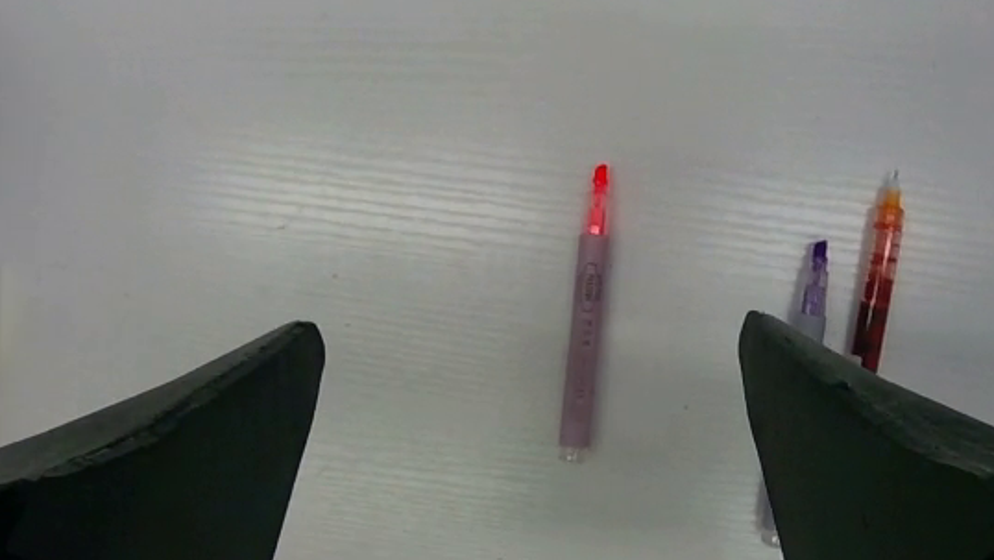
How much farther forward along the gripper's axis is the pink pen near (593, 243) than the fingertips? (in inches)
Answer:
About 3.4 in
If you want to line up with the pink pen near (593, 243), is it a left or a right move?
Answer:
Right
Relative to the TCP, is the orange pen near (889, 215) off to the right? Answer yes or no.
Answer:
Yes
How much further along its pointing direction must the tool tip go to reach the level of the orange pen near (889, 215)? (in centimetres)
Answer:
About 8.7 cm
